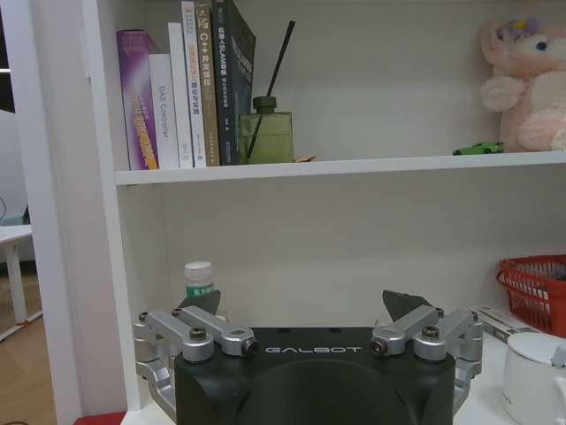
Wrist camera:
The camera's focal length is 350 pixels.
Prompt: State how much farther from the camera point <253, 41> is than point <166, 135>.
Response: 15.2cm

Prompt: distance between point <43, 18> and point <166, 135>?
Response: 40.8cm

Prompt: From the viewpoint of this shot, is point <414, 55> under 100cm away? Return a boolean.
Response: true

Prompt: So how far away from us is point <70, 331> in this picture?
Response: 72.6cm

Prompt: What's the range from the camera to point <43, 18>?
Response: 66.3cm

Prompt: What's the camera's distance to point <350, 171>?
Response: 49.7cm

